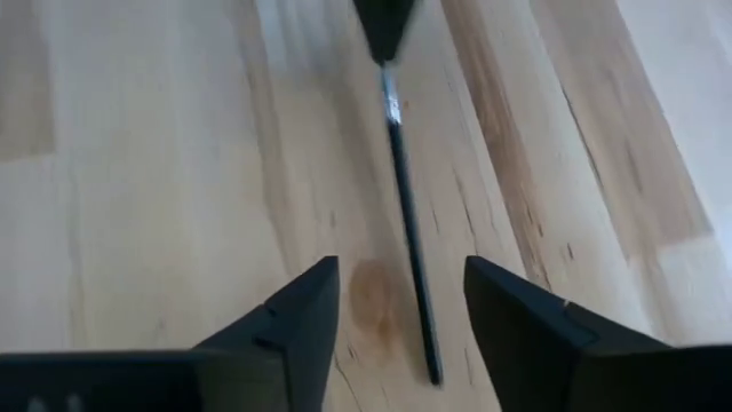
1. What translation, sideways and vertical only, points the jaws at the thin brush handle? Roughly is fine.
left by 3 millimeters, then up by 45 millimeters
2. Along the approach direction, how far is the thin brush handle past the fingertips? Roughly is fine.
77 millimeters
